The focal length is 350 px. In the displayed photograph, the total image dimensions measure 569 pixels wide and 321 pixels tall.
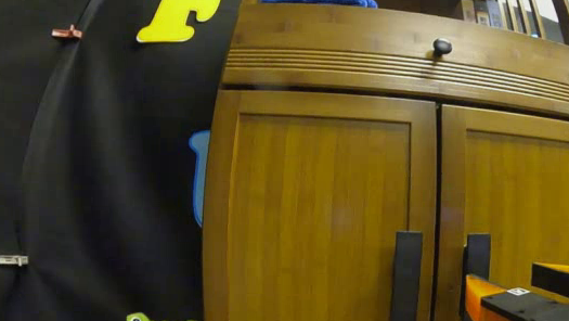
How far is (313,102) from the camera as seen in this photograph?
0.39 m

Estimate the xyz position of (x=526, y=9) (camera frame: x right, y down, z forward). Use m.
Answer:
(0.511, -0.410, 0.573)

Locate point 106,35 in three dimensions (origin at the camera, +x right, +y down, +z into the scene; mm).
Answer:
(-535, -408, 854)

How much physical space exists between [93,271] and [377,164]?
77.8 centimetres

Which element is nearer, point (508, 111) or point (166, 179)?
point (508, 111)

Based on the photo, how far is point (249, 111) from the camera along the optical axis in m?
0.40

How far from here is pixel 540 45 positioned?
1.240 ft

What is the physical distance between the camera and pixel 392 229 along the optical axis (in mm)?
362

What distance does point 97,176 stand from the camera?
0.80 metres

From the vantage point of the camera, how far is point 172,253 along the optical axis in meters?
0.79

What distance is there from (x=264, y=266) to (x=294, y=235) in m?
0.05

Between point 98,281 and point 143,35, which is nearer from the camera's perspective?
point 98,281

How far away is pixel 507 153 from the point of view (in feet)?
1.17

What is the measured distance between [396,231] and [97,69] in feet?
2.92

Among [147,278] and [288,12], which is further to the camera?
[147,278]

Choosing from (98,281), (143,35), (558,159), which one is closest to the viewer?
(558,159)

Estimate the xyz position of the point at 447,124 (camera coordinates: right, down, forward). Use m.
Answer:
(0.188, -0.051, 0.372)

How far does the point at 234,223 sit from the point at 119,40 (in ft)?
2.59

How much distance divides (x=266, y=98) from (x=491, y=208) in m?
0.30

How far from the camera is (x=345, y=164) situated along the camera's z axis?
0.38m

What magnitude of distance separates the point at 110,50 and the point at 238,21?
0.62m

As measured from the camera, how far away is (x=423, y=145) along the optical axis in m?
0.37

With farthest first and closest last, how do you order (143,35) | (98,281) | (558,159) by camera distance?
1. (143,35)
2. (98,281)
3. (558,159)
